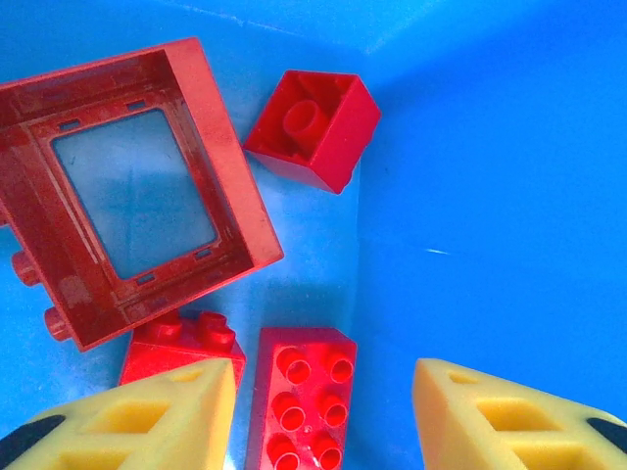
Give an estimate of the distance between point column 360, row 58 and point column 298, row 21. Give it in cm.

2.9 cm

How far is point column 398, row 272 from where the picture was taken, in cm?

13.6 cm

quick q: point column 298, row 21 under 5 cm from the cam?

no

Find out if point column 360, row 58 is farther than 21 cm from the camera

no

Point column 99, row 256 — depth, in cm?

12.0 cm

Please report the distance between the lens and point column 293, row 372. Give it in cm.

13.3 cm

